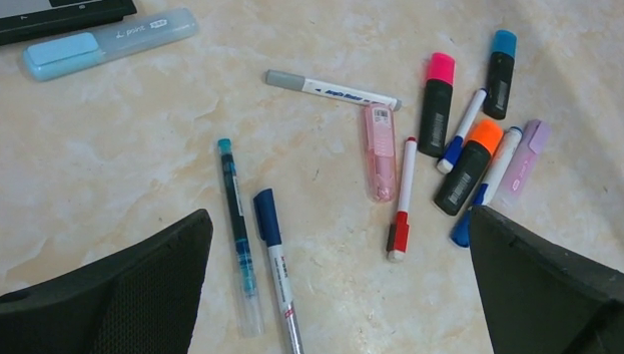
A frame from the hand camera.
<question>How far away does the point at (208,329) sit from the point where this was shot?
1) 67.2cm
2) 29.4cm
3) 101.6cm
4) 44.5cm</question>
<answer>2)</answer>
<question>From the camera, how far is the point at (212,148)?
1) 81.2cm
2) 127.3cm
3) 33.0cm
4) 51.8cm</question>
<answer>3)</answer>
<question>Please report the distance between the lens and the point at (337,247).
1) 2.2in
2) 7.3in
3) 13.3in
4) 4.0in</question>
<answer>3)</answer>
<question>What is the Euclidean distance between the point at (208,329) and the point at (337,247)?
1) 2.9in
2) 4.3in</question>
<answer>2)</answer>
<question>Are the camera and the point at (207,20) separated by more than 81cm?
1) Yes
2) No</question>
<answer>2)</answer>
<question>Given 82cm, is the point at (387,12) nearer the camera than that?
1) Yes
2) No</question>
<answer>1)</answer>
